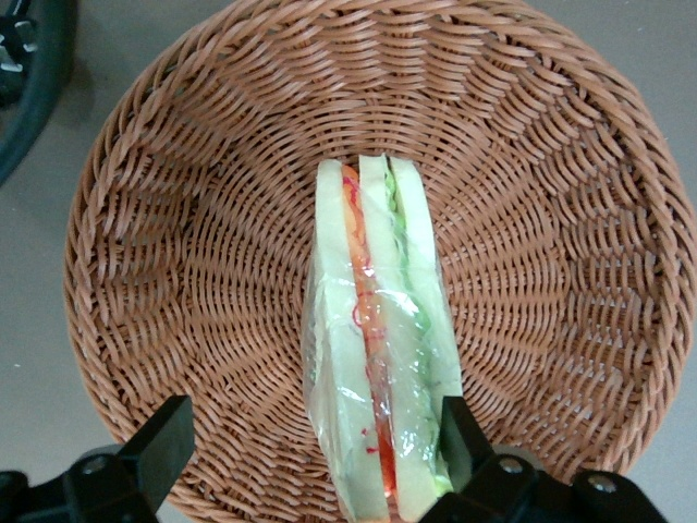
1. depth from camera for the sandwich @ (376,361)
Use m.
0.149
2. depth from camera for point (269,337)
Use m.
0.247
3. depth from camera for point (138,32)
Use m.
0.229
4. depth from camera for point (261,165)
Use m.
0.226
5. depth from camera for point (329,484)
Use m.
0.250
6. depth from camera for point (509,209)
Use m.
0.223
